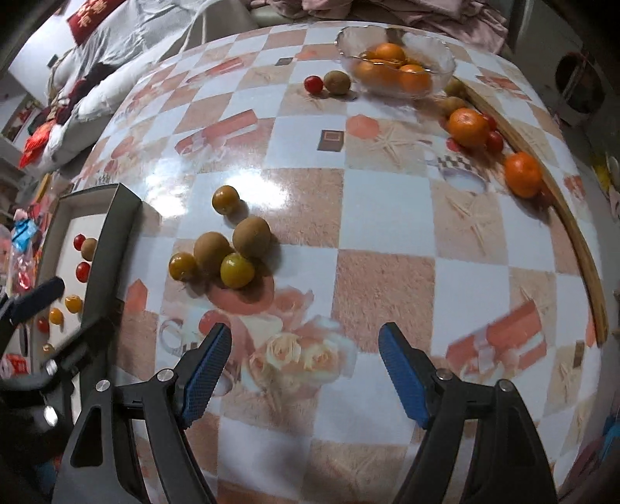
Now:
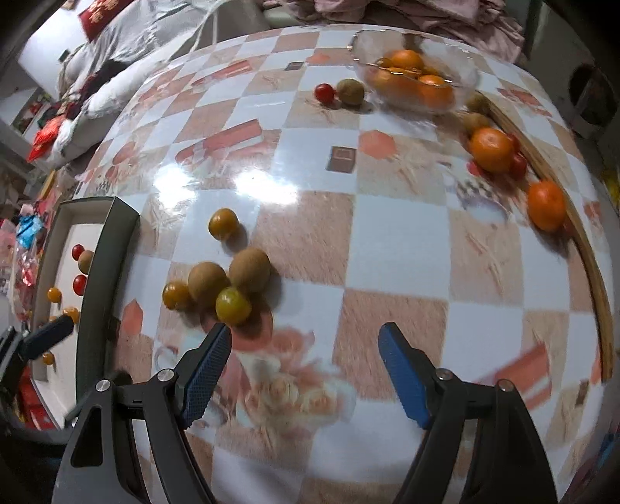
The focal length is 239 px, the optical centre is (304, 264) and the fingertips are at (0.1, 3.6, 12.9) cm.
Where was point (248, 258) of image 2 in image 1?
[251, 224]
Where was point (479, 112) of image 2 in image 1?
[457, 96]
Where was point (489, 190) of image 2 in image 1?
[468, 163]
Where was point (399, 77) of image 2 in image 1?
[380, 67]
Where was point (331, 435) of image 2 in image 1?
[334, 391]
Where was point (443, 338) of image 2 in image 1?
[434, 292]
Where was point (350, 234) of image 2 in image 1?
[341, 203]
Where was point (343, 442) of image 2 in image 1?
[347, 398]
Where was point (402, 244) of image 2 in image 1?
[388, 210]
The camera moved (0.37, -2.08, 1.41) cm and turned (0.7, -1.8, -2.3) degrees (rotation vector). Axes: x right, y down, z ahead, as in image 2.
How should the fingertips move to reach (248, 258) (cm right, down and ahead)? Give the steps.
Same point in image 1: (251, 224)
Lens distortion: small
Corrected for the turn = (251, 224) rotated by (-0.7, 1.8, 2.3) degrees = (260, 225)
Shift in y = 225 - 258 = -33 px
Pixels from centre = 225 - 264 = -39 px
Depth = (focal length · move down - pixels from centre · move ahead) / shift = (239 · (-2.08) - (-39) · 1.41) / (-33) = (-497.12 - (-54.99)) / (-33) = -442.13 / (-33) = 13.4 cm
Right of the camera = (x - centre x) · depth / focal length = (248 - 304) · 13.4 / 239 = -3.1 cm
Down from the camera = (y - centre y) · depth / focal length = (258 - 264) · 13.4 / 239 = -0.3 cm
Offset = (right, down, depth) - fingertips = (-3.1, -0.3, 13.4) - (0.1, 3.6, 12.9) = (-3.2, -3.9, 0.5) cm
Between the fingers? no
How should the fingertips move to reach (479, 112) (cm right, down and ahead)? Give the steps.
Same point in image 1: (457, 96)
Lens distortion: too large to triangulate
Depth ≈ 14.5 cm
Right of the camera ≈ 16.8 cm
Down from the camera ≈ -14.6 cm
Offset = (right, down, depth) - fingertips = (16.8, -14.6, 14.5) - (0.1, 3.6, 12.9) = (16.7, -18.2, 1.6) cm
Between the fingers? no
